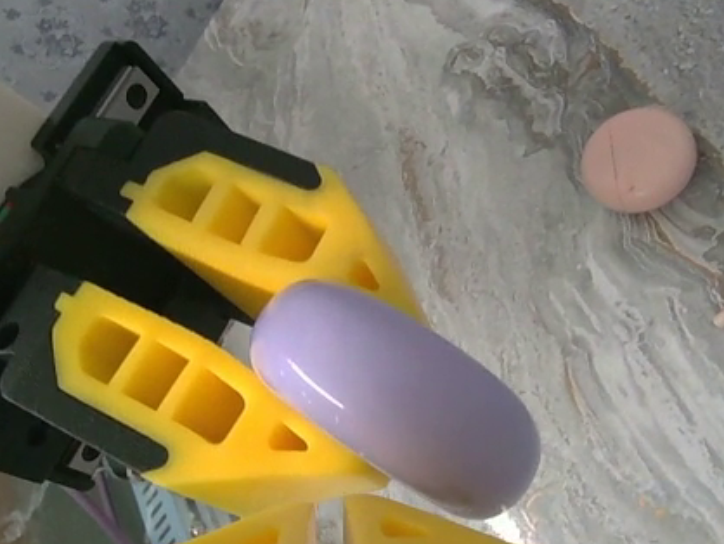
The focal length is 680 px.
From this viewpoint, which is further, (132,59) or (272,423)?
(132,59)

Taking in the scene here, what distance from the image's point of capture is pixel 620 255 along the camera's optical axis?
32.6cm

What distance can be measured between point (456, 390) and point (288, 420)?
0.031 meters

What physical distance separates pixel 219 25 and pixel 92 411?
58.4cm

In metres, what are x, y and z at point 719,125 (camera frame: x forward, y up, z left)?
(0.312, 0.066, -0.160)

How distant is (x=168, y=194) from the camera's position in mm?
133

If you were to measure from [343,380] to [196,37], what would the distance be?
2.261ft

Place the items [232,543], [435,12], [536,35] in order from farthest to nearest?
[435,12]
[536,35]
[232,543]

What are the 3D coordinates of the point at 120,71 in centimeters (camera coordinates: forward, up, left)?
(16.0, 4.8, 5.9)

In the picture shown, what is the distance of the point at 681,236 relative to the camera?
0.311m

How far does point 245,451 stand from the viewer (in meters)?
0.111

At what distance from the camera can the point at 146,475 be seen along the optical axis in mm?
112

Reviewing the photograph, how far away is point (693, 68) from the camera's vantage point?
0.327 metres

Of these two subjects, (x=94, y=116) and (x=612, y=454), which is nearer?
(x=94, y=116)

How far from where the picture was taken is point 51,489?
1.990 ft

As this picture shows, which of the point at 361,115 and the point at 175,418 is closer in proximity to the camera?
the point at 175,418

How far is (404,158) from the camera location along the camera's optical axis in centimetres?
43.2

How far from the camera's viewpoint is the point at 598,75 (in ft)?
1.178

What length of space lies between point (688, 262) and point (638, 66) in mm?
106

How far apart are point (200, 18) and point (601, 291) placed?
540mm

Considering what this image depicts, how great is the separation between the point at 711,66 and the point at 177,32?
0.536 metres

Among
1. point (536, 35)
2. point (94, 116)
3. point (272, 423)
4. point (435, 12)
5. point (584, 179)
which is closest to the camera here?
point (272, 423)

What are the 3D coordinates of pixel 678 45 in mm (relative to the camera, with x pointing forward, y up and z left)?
(335, 110, -153)
